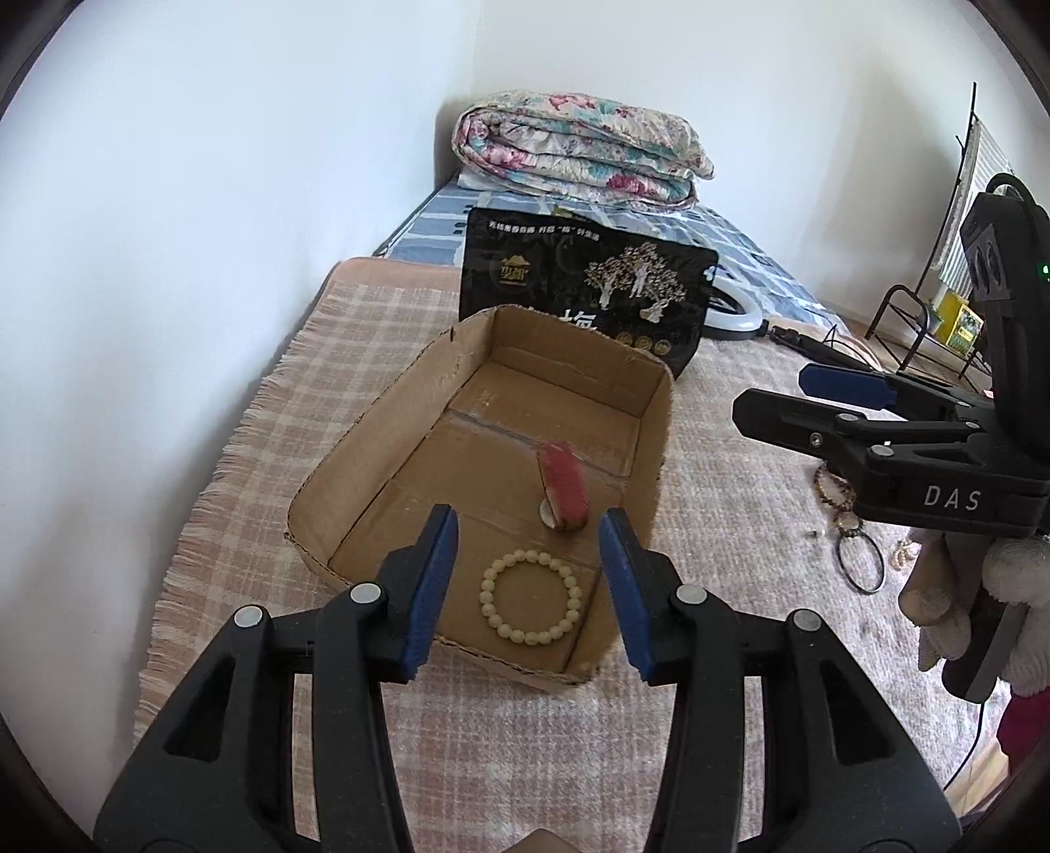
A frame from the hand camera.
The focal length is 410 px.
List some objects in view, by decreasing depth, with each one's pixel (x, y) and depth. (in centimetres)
- folded floral quilt: [584, 147], 92.5 cm
- black plastic pouch: [652, 294], 35.9 cm
- cardboard box: [462, 428], 31.4 cm
- red object: [563, 479], 25.6 cm
- beige bead bracelet: [490, 575], 22.4 cm

